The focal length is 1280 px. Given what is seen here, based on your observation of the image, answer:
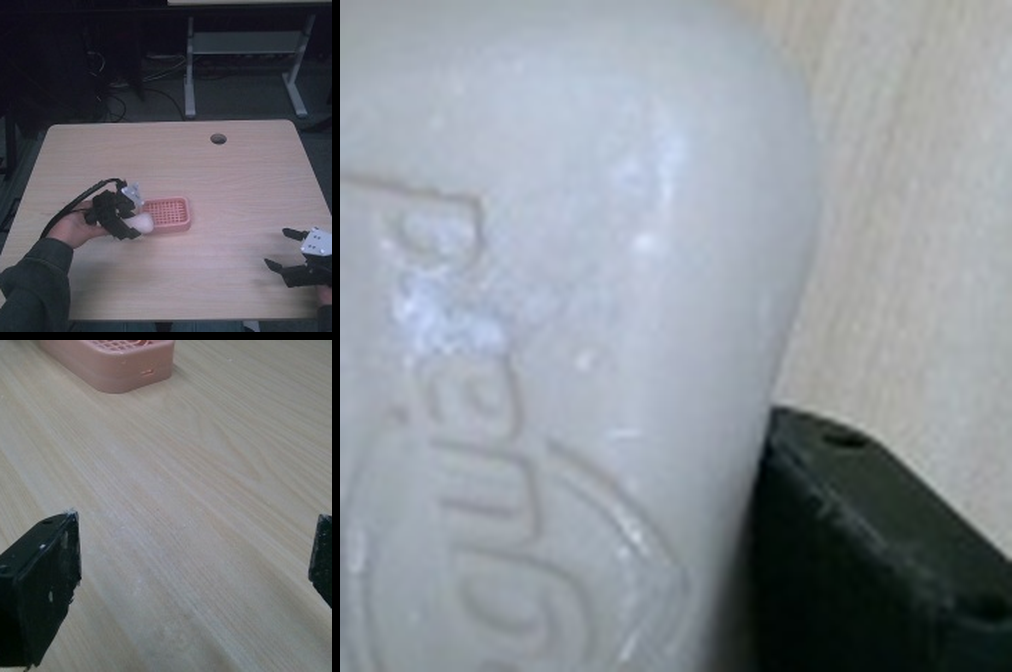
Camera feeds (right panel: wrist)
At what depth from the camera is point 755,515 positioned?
86mm

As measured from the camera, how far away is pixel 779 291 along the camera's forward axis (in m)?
0.085

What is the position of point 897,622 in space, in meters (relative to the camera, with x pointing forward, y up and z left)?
(0.072, -0.015, -0.011)

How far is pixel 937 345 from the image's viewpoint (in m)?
0.179

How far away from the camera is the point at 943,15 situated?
0.187 metres

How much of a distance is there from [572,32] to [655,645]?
3.7cm

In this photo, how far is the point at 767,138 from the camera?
8.4cm

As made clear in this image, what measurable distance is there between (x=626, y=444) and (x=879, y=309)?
10.7cm

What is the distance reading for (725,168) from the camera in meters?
0.081

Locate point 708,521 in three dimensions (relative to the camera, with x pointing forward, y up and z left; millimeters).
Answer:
(78, -11, -2)

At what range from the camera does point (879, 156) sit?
0.596 feet

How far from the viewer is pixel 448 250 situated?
0.074 m

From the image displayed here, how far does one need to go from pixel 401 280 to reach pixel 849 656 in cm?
3.3

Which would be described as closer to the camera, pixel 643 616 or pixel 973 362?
pixel 643 616

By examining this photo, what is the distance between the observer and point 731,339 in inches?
3.19

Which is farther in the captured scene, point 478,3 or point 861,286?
point 861,286

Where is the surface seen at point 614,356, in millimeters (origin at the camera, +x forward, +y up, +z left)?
(76, -1, 4)

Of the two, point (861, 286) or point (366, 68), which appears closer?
point (366, 68)

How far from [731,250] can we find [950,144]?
0.360 ft

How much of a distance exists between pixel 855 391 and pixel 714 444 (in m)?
0.098

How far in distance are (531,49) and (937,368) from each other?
11.1 centimetres
